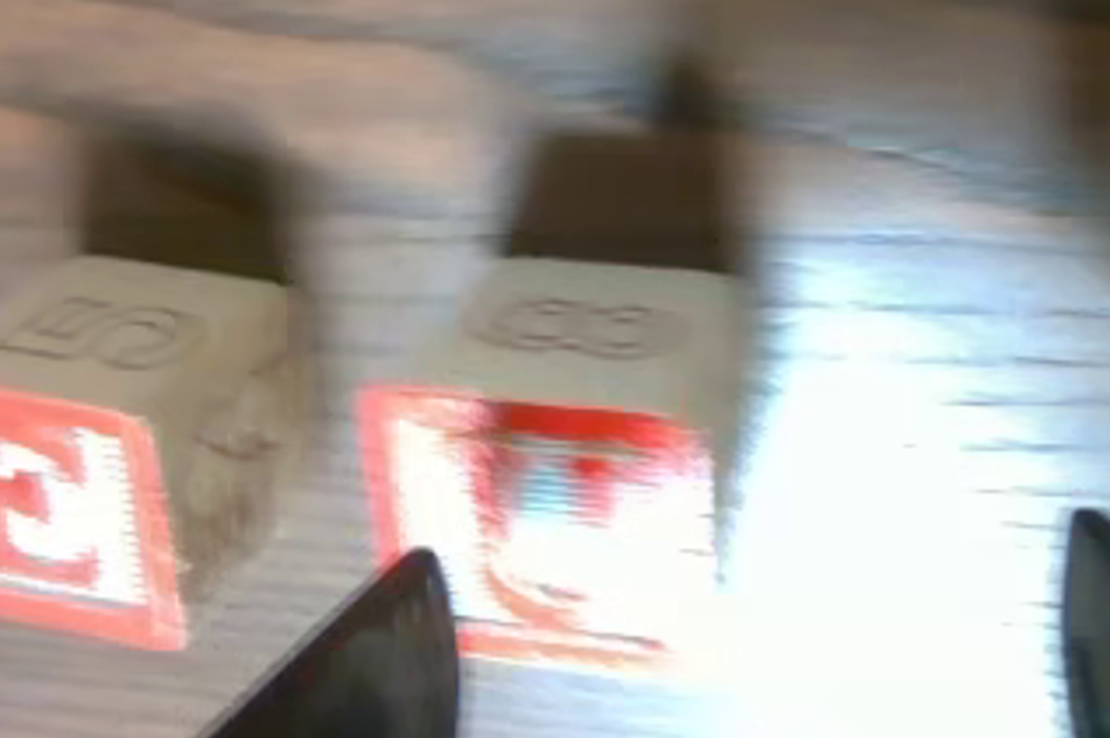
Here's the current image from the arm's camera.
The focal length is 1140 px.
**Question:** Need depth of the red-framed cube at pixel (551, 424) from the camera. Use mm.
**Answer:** 101

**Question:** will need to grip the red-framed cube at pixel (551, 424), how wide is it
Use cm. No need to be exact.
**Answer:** 3

